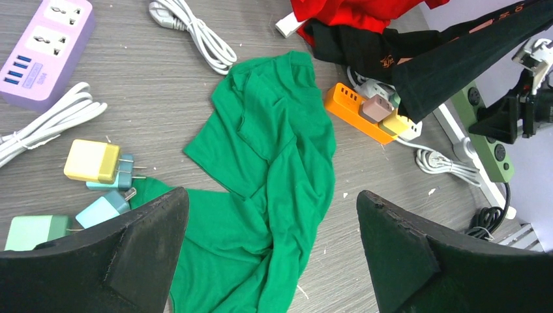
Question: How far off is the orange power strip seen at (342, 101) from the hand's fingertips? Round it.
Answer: 41 cm

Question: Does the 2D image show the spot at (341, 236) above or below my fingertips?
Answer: below

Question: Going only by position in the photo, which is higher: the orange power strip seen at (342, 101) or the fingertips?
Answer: the orange power strip seen at (342, 101)

